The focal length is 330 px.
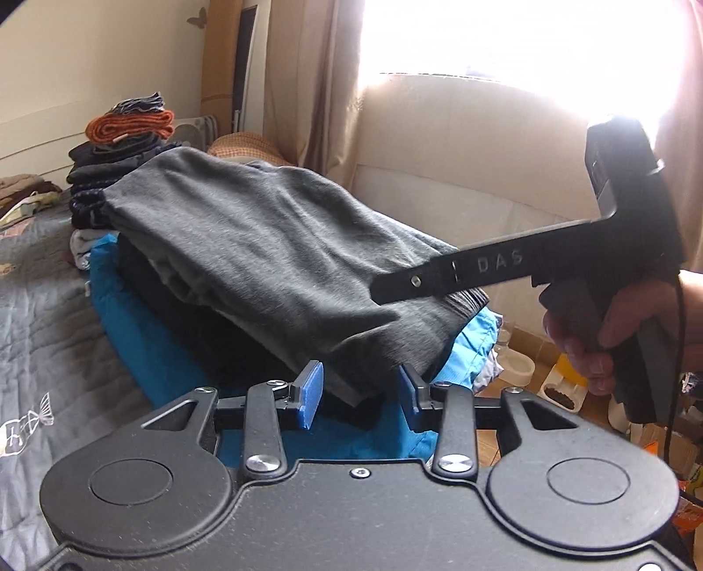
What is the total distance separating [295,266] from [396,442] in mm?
159

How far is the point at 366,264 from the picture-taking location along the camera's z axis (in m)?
0.280

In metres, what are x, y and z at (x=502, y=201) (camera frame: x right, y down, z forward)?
(0.467, -0.293, 0.994)

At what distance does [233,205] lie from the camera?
33.8 cm

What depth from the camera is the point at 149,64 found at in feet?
4.156

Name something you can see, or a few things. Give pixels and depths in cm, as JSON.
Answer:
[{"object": "blue garment", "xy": [145, 352], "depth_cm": 30.3}, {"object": "orange knit", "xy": [130, 128], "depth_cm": 48.5}, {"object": "grey sweater", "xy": [264, 246], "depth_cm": 27.8}]

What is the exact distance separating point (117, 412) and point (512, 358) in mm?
1088

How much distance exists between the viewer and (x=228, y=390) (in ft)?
0.897

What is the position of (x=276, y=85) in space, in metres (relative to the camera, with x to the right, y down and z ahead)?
(-0.403, -0.971, 1.307)

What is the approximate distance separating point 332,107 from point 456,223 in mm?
632

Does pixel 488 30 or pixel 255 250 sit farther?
pixel 488 30

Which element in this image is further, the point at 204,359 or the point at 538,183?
the point at 538,183

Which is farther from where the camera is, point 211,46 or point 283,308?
point 211,46

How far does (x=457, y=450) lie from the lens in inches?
2.64

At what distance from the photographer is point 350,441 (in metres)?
0.238

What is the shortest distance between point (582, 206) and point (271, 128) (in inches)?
54.86

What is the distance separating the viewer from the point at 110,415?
0.800ft

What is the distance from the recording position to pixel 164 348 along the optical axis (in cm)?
30.5
